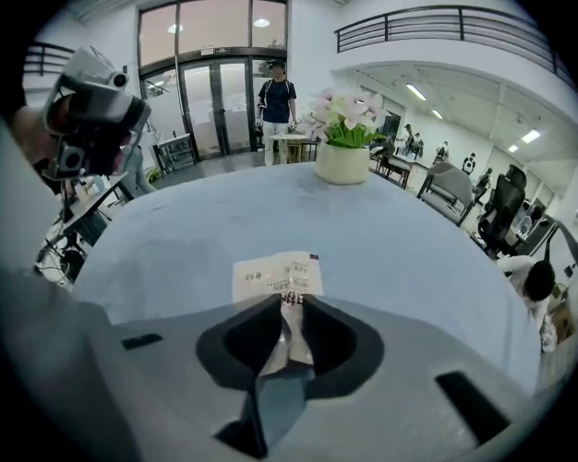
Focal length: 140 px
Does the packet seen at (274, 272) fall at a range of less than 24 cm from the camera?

yes

